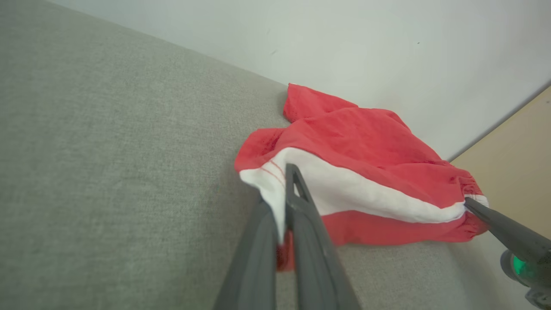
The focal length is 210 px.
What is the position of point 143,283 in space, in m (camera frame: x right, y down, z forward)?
(-0.059, 0.053, 0.091)

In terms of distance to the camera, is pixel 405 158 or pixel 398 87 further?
pixel 398 87

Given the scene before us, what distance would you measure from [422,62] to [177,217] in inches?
32.25

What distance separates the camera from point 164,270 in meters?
0.097

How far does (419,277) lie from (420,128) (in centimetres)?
89.5

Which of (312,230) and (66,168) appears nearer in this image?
(312,230)

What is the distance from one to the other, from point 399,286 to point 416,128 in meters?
0.898

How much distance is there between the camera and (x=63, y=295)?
7.6 cm

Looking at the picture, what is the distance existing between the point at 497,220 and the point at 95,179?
35.2cm

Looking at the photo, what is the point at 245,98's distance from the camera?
244 mm

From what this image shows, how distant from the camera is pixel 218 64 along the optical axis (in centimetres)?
29.2

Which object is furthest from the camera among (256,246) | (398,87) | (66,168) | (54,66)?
(398,87)

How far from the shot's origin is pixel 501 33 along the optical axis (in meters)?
0.646

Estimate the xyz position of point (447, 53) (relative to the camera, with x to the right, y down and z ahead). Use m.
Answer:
(0.553, -0.358, 0.649)

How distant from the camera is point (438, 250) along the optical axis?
233 mm

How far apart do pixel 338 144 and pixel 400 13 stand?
20.83 inches

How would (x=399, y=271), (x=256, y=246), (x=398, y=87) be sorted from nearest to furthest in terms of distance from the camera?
(x=256, y=246), (x=399, y=271), (x=398, y=87)

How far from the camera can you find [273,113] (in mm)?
252

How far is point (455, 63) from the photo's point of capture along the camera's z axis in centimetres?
68.6

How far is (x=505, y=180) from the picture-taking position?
0.970 meters

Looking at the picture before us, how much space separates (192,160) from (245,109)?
10.3 centimetres

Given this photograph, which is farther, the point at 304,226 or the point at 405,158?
the point at 405,158

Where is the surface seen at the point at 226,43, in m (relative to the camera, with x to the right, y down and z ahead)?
(-0.110, -0.265, 0.455)
